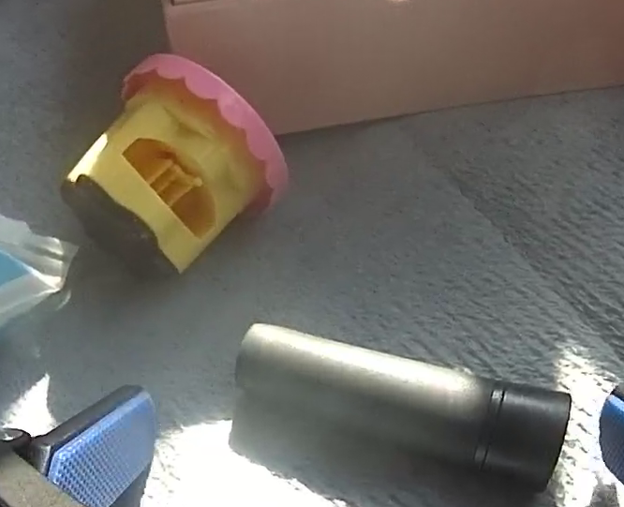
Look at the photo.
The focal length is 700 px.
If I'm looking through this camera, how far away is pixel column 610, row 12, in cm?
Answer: Depth: 20.8 cm.
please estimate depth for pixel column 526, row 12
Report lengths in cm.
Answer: Close to 20.2 cm.
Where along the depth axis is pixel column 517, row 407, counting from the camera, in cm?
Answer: 13.6 cm, roughly.
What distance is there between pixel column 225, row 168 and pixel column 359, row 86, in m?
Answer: Looks like 0.058 m.
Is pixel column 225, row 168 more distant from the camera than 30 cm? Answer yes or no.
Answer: no
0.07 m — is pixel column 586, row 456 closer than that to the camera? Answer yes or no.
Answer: no
